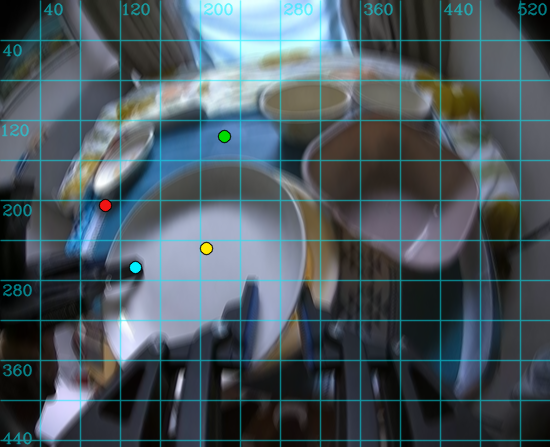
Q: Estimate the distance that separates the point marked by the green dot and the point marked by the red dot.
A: 263 mm
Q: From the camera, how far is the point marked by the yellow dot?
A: 149 mm
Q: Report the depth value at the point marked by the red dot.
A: 304 mm
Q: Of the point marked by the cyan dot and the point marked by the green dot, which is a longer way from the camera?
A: The point marked by the green dot
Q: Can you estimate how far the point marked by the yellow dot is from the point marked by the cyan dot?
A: 63 mm
